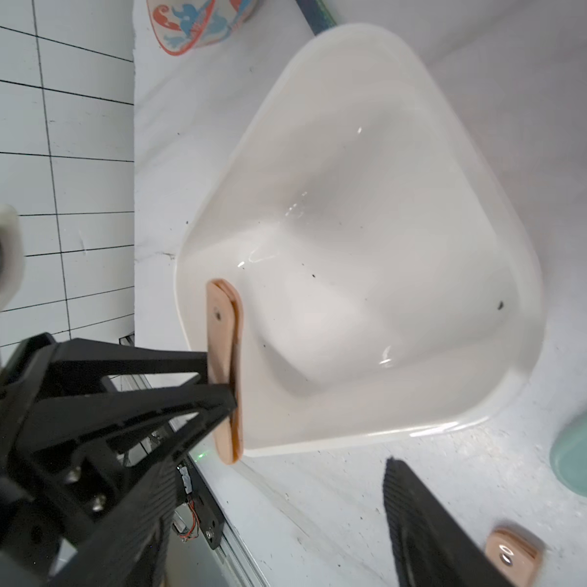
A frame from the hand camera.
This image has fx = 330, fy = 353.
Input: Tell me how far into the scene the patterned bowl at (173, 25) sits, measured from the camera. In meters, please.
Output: The patterned bowl is at a depth of 0.271m.
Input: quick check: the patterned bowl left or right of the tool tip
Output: The patterned bowl is positioned to the gripper's left.
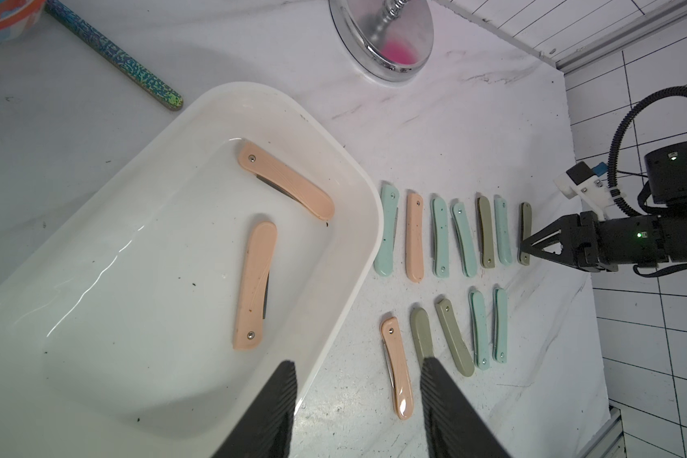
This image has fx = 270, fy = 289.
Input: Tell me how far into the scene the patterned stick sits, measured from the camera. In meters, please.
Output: The patterned stick is at a depth of 0.214m.
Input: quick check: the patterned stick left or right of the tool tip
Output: The patterned stick is positioned to the gripper's left.
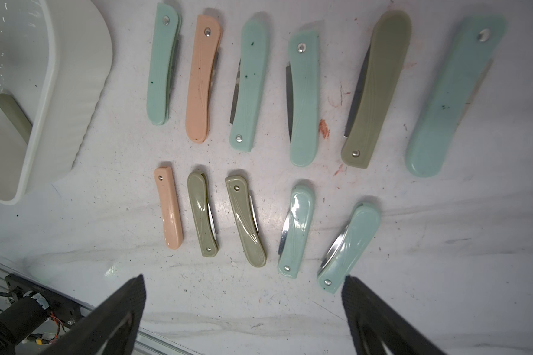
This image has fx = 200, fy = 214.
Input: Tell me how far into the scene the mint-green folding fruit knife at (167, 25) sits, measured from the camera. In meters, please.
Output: The mint-green folding fruit knife at (167, 25) is at a depth of 0.178m.
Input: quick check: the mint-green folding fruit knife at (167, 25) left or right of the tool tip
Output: The mint-green folding fruit knife at (167, 25) is positioned to the gripper's left.
